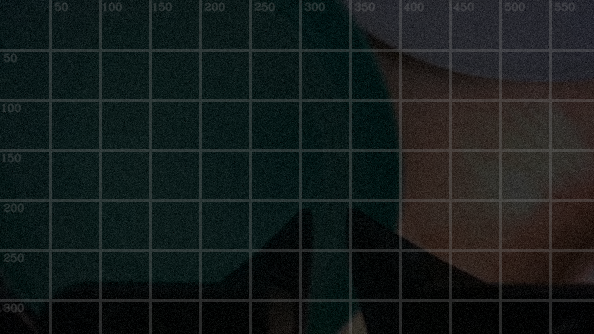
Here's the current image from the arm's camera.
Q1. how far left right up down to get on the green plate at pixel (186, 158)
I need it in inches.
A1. Left 3.0 inches, then up 0.1 inches.

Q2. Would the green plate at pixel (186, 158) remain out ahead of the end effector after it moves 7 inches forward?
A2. No.

